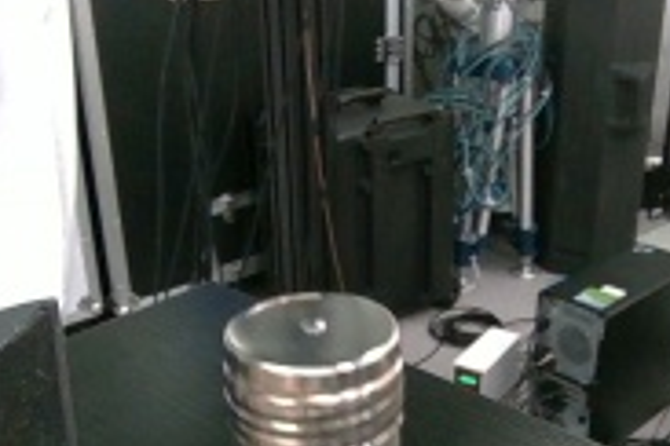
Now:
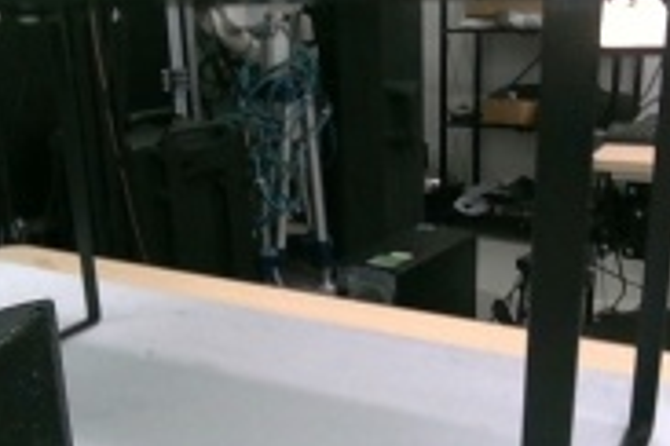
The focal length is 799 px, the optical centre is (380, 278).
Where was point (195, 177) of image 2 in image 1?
[400, 168]
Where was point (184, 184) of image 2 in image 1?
[388, 176]
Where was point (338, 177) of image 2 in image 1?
[550, 163]
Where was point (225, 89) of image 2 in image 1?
[439, 49]
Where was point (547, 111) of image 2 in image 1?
moved
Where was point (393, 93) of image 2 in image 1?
[623, 77]
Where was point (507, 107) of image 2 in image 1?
out of view
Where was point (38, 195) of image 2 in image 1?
[247, 169]
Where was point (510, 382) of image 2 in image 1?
out of view
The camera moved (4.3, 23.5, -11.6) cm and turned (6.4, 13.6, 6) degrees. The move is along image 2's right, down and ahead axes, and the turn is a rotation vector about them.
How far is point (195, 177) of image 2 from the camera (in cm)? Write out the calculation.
Same point in image 1: (400, 168)
Lens distortion: small
Without the rotation = (400, 168) rotated by (-6.4, -13.6, -6) degrees = (201, 265)
Parallax in y = 265 - 177 = 88 px
Pixels from centre = 265 - 278 = -13 px
Depth = (focal length * move down - pixels from centre * move ahead) / parallax = (799 * 23.5 - (-13) * (-11.6)) / 88 = (18776.5 - 150.8) / 88 = 18625.7 / 88 = 211.7 cm
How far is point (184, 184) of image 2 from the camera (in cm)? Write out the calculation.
Same point in image 1: (388, 176)
Lens distortion: small
Without the rotation = (388, 176) rotated by (-6.4, -13.6, -6) degrees = (190, 274)
Parallax in y = 274 - 184 = 90 px
Pixels from centre = 274 - 278 = -4 px
Depth = (focal length * move down - pixels from centre * move ahead) / parallax = (799 * 23.5 - (-4) * (-11.6)) / 90 = (18776.5 - 46.4) / 90 = 18730.1 / 90 = 208.1 cm
